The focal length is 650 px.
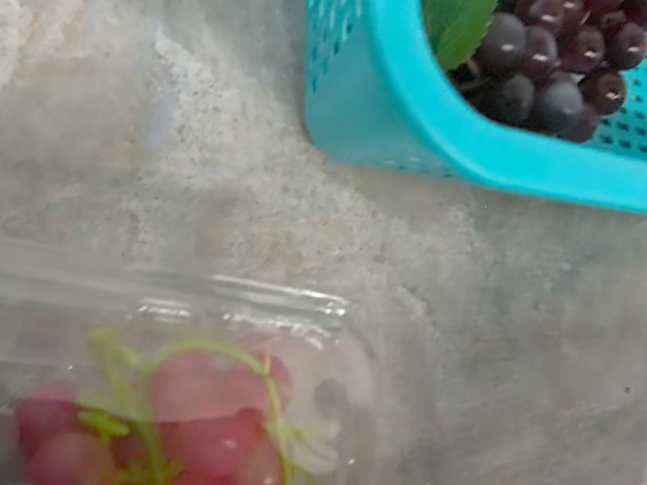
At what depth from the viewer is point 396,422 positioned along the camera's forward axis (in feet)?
0.774

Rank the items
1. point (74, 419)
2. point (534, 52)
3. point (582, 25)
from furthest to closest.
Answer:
point (582, 25)
point (534, 52)
point (74, 419)

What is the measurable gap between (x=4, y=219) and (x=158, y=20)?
0.246 feet

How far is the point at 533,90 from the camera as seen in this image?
215 millimetres

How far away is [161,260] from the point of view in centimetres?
20.5

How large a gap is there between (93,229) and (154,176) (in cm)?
2.3

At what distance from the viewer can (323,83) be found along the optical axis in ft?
0.685

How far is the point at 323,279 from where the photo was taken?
0.756 feet

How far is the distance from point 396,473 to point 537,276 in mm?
103

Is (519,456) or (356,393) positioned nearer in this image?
(356,393)

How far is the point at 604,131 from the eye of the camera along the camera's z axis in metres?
0.313

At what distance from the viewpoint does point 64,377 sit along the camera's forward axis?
18.9cm

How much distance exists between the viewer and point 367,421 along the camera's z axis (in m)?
0.230

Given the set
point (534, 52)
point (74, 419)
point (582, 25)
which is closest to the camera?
point (74, 419)

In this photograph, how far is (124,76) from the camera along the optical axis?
208 mm

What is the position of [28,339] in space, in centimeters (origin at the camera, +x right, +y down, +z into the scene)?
(-7.8, 2.3, 18.6)

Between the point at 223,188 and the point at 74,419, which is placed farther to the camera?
the point at 223,188

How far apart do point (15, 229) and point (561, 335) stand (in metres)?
0.214

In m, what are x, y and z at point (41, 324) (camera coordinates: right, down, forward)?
(-0.075, 0.020, 0.188)

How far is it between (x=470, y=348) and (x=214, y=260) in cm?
10.7

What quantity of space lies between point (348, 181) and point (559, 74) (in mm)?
86

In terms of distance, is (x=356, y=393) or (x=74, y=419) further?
(x=356, y=393)

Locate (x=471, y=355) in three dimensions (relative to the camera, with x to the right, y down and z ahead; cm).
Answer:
(5.9, 4.2, 25.6)
